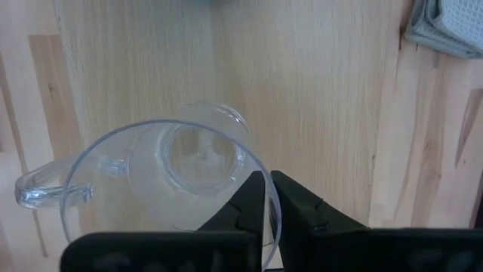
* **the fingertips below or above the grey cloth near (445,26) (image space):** below
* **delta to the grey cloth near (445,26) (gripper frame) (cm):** 20.1 to the right, 7.5 up and 18.2 forward
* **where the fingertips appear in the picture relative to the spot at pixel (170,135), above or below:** below
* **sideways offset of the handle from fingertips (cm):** 26.8 to the left
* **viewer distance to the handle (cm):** 31.0
